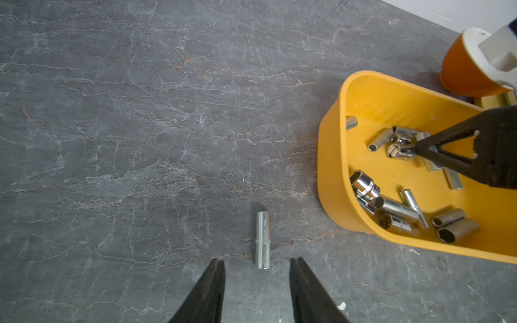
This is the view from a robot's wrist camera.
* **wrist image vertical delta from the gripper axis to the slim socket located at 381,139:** Up 5 mm.
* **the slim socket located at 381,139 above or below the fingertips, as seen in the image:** Above.
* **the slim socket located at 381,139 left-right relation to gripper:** Right.
